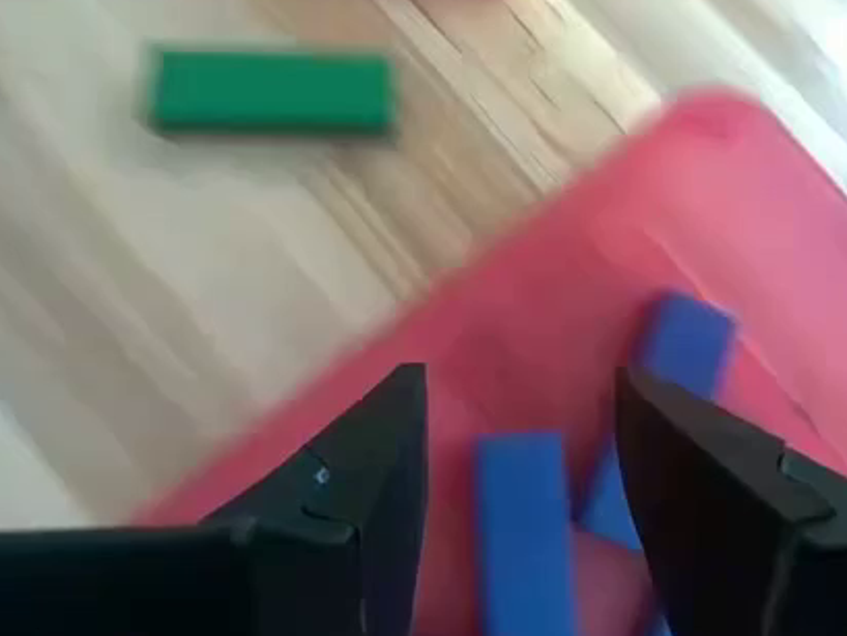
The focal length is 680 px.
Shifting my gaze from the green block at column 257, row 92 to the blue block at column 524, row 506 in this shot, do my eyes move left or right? Right
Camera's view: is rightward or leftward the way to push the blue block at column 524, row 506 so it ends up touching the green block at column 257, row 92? Leftward
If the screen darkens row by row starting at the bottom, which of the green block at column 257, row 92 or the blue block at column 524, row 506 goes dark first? The blue block
